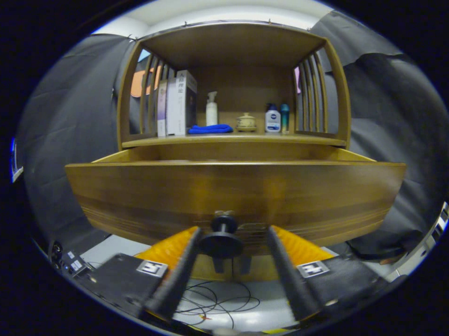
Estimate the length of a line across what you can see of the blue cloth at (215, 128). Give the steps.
Real span ≈ 14.3 cm
Edges: (188, 130), (232, 128)
Span in the image = √((232 − 188)² + (130 − 128)²) = 44 px
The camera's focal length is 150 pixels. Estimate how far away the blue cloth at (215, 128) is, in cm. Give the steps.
Distance = focal length × real span ÷ span in the image = 150 × 14.3 ÷ 44 = 48.8 cm
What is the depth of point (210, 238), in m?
0.11
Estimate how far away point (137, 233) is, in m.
0.16
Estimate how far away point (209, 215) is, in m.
0.14
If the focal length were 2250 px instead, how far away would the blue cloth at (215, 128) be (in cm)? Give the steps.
Distance = focal length × real span ÷ span in the image = 2250 × 14.3 ÷ 44 = 731.2 cm
